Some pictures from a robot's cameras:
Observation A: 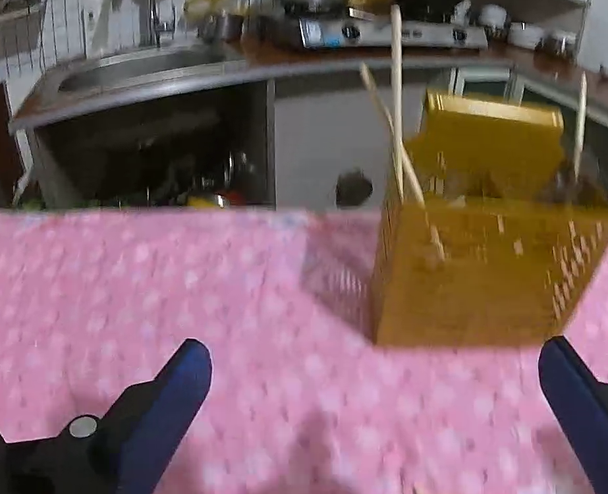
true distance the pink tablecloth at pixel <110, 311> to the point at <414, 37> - 111 cm.
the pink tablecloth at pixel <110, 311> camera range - 31 cm.
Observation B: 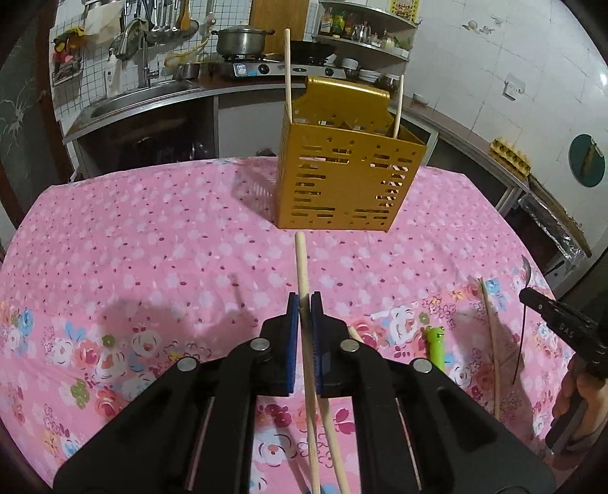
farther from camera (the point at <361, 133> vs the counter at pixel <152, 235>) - The counter at pixel <152, 235>.
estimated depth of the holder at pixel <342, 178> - 24 cm.
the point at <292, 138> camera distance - 20 cm.
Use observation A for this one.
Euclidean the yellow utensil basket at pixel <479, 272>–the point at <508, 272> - 2 cm.
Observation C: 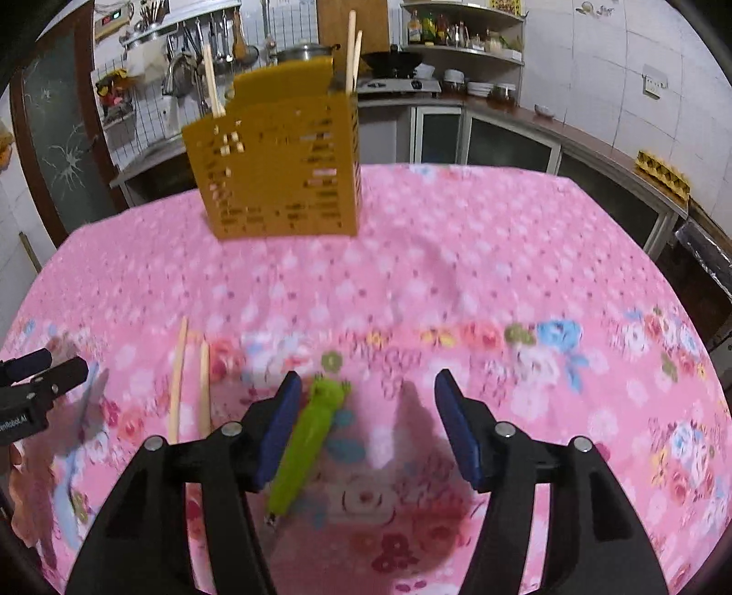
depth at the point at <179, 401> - 14 cm.
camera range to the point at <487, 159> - 115 cm.
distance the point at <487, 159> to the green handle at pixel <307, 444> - 141 cm.
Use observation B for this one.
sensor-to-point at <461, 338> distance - 21 cm.
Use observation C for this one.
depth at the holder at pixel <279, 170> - 21 cm.
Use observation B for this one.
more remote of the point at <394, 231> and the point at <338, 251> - The point at <394, 231>.
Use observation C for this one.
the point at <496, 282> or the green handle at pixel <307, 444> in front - The green handle at pixel <307, 444>.
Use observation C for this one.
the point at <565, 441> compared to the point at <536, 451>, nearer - The point at <536, 451>.
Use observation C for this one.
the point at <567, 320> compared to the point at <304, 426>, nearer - The point at <304, 426>.
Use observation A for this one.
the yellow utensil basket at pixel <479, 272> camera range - 23 cm.
